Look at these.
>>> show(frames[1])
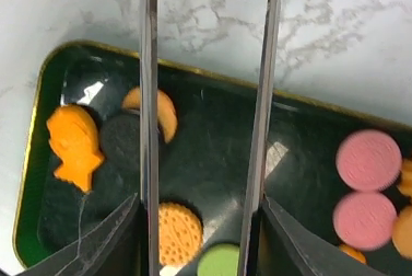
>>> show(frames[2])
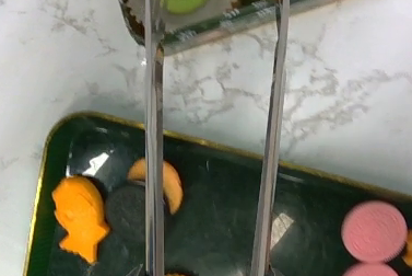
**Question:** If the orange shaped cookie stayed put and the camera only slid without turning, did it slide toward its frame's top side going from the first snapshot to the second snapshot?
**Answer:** yes

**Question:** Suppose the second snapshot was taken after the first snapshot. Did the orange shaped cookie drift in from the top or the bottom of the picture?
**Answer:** the top

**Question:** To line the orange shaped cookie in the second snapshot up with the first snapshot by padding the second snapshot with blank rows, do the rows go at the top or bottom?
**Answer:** bottom

